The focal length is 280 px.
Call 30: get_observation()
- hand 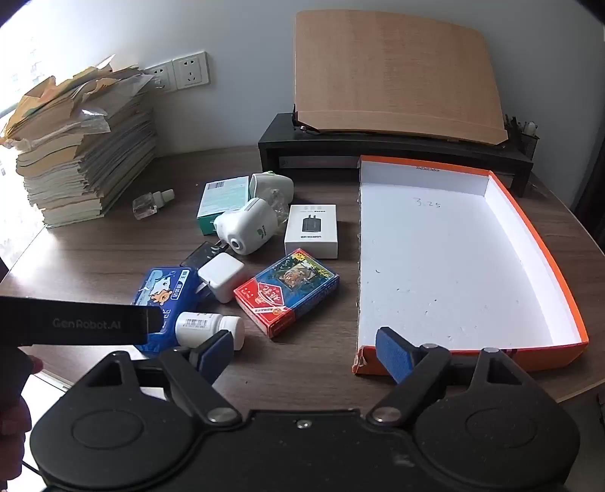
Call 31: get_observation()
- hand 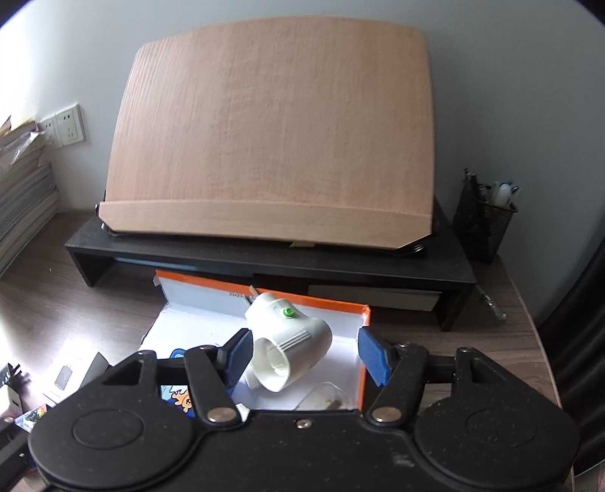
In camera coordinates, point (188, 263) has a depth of twenty-six centimetres.
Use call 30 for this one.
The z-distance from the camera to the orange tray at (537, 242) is twenty-six centimetres.
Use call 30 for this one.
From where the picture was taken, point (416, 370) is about eight centimetres away.
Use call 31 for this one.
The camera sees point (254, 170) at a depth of twenty-seven centimetres.
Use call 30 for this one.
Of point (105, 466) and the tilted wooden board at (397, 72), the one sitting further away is the tilted wooden board at (397, 72).
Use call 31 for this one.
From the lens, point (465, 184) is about thirty-six centimetres away.
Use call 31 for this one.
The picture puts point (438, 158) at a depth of thirty-six centimetres.
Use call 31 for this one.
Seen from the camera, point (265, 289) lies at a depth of twenty-six centimetres.
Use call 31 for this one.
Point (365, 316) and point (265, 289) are nine centimetres apart.
